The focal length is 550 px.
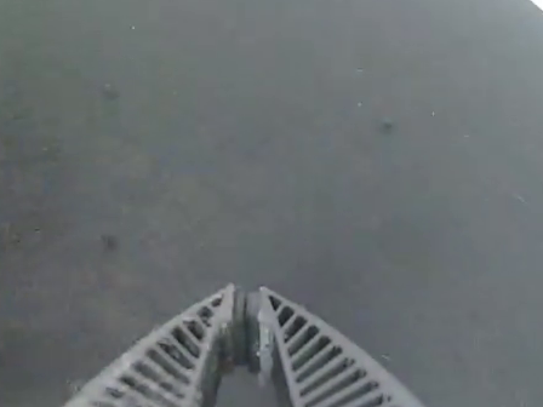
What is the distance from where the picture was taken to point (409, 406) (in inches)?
3.64

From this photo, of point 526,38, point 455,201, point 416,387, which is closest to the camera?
point 416,387

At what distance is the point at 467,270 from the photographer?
287 mm

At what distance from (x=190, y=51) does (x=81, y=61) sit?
0.07m

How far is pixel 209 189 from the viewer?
29.5cm

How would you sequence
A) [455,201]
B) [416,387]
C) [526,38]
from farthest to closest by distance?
[526,38]
[455,201]
[416,387]

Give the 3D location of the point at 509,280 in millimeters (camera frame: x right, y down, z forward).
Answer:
(126, 41, 287)

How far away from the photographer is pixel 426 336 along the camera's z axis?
0.861 ft

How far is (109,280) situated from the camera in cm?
25.8

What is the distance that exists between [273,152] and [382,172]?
0.212 feet

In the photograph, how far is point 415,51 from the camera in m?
0.39

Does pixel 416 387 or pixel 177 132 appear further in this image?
pixel 177 132

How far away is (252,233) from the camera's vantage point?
0.28 m

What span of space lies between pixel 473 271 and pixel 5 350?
0.744 ft

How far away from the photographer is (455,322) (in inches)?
10.59

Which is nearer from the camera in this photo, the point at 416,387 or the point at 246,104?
the point at 416,387

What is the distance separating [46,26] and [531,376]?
1.112ft

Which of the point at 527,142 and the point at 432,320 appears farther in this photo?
the point at 527,142

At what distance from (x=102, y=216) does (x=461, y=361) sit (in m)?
0.19

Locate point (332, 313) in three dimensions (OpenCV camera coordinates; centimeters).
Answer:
(3.0, 5.3, 26.3)

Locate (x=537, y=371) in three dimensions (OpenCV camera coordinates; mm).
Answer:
(128, 81, 260)

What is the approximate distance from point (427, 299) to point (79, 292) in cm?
16.8

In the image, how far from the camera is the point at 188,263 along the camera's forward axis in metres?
0.27
